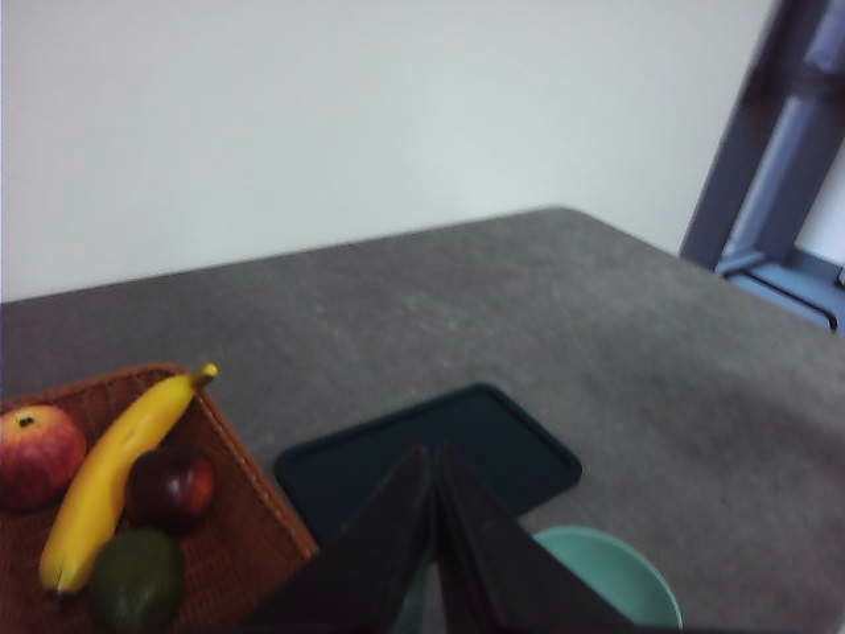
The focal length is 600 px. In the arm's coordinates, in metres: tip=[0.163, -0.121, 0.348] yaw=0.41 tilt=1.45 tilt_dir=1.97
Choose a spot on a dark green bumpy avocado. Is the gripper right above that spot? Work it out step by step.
Dark green bumpy avocado: pixel (136, 579)
Where the gripper would land: below the image
Offset right in the image: about -0.164 m
Offset up in the image: about 0.165 m
Image right, in the arm's axes = (cos(yaw), sin(yaw)) = (cos(0.41), sin(0.41)) = (0.917, 0.399)
Image up, in the arm's axes = (-sin(yaw), cos(yaw)) = (-0.399, 0.917)
Move = offset right * image right + offset up * image up = -0.164 * (0.917, 0.399) + 0.165 * (-0.399, 0.917) = (-0.216, 0.086) m
New position = tip + move = (0.163, -0.121) + (-0.216, 0.086) = (-0.053, -0.035) m
Distance to move = sqrt((-0.216)^2 + 0.086^2) = 0.232 m
Lined up (within 0.02 m)? 0.232 >= 0.02, so no
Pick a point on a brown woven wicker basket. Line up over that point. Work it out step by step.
Brown woven wicker basket: pixel (226, 530)
Where the gripper would land: below the image
Offset right in the image: about -0.133 m
Offset up in the image: about 0.241 m
Image right, in the arm's axes = (cos(yaw), sin(yaw)) = (cos(0.41), sin(0.41)) = (0.917, 0.399)
Image up, in the arm's axes = (-sin(yaw), cos(yaw)) = (-0.399, 0.917)
Move = offset right * image right + offset up * image up = -0.133 * (0.917, 0.399) + 0.241 * (-0.399, 0.917) = (-0.218, 0.168) m
New position = tip + move = (0.163, -0.121) + (-0.218, 0.168) = (-0.055, 0.047) m
Distance to move = sqrt((-0.218)^2 + 0.168^2) = 0.275 m
Lined up to begin with (within 0.02 m)? 0.275 >= 0.02, so no
